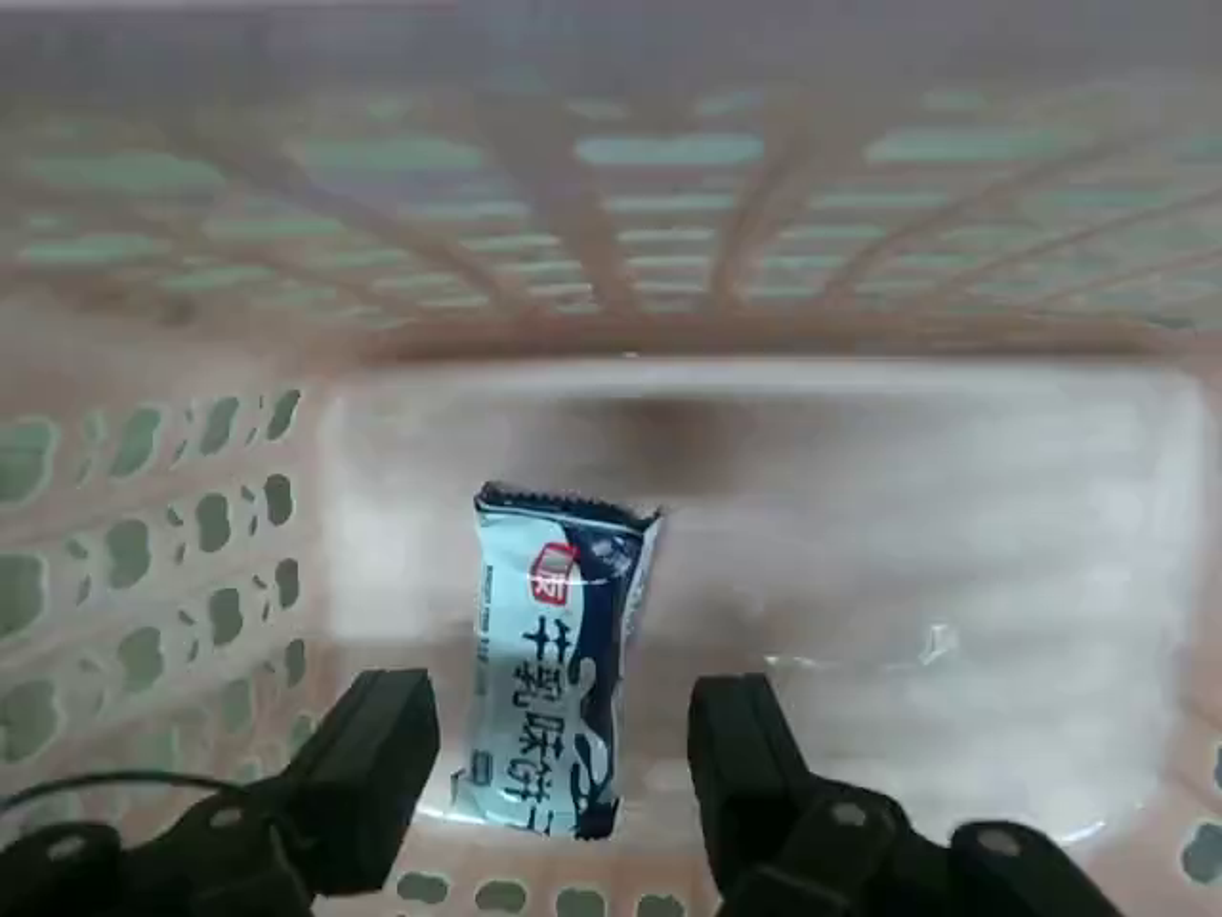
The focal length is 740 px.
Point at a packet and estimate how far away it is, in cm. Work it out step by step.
Pixel: (558, 652)
Edges: (521, 827), (569, 498)
Size in the image = √((569 - 521)² + (827 - 498)²) = 332 px
Actual size ≈ 8.8 cm
Depth = focal length · actual size / size in the image = 740 · 8.8 / 332 = 19.6 cm
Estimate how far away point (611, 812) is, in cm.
19.4
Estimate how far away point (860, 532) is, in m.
0.199
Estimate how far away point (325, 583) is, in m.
0.205
